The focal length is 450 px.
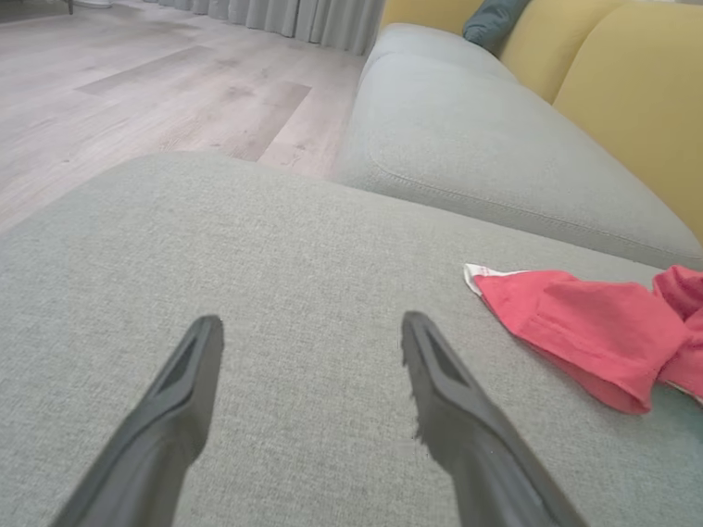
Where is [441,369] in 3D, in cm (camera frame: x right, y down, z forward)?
(1.7, 2.1, 8.9)

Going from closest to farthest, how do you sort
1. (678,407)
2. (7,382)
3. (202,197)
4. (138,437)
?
(138,437)
(7,382)
(678,407)
(202,197)

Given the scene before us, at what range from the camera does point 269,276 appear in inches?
11.75

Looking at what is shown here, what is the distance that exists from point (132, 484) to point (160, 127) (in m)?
1.584

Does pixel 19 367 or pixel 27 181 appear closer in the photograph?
pixel 19 367

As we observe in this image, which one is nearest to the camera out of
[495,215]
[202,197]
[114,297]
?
[114,297]

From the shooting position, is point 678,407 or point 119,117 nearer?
point 678,407

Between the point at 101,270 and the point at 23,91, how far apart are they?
1594 mm

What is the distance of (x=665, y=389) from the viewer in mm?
295

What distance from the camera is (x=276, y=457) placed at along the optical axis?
196 mm

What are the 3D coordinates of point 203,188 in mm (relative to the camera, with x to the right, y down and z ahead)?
(-132, -67, 396)

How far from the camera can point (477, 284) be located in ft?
1.106

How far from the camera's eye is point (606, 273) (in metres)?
0.427

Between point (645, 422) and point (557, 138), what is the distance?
772mm

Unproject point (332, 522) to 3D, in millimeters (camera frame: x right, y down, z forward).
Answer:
(-8, 107, 180)

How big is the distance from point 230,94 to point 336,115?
47.2 cm

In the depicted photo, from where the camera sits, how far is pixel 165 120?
4.915 feet

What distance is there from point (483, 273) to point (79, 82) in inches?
71.38

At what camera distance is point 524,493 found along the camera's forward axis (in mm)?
63

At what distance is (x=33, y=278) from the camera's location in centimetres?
25.5

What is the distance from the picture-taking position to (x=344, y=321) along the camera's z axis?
0.276 m

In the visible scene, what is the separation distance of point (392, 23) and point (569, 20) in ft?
4.252
